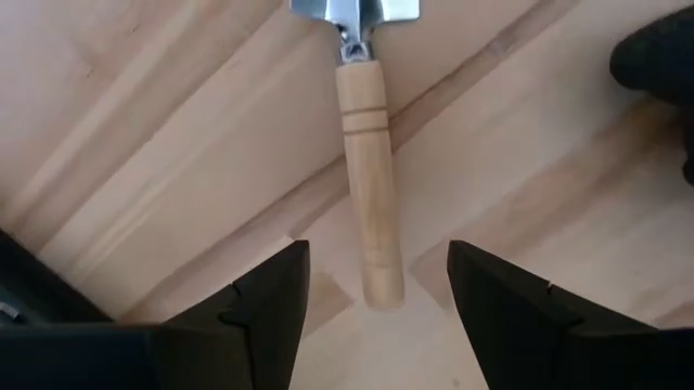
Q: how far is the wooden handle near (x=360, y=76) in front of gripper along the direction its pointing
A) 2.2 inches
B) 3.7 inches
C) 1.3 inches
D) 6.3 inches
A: C
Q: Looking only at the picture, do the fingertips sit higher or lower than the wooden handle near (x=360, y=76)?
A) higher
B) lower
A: B
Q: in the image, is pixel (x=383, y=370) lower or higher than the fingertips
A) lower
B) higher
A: A
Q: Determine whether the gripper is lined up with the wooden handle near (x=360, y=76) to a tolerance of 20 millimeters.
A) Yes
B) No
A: B
